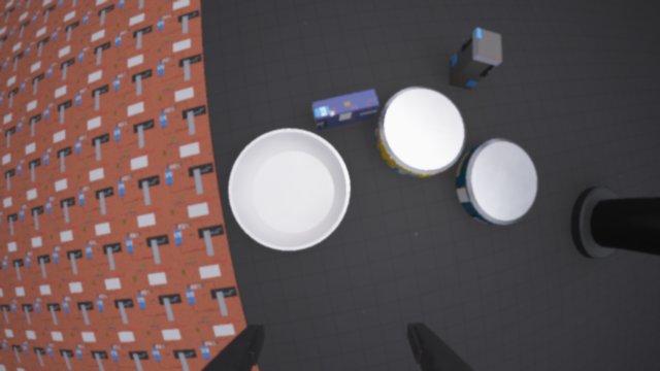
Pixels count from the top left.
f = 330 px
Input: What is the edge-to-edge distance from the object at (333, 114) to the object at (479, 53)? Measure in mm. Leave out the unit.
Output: 93
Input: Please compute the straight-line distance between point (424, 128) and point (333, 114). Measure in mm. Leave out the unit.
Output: 84
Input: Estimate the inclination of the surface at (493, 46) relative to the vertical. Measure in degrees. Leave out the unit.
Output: 90
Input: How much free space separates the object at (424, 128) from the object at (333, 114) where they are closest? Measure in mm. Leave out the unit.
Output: 5
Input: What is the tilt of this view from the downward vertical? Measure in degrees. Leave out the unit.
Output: 5
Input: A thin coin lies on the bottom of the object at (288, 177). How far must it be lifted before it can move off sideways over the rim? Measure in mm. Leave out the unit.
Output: 40
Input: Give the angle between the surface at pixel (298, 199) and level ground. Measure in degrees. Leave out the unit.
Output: 0
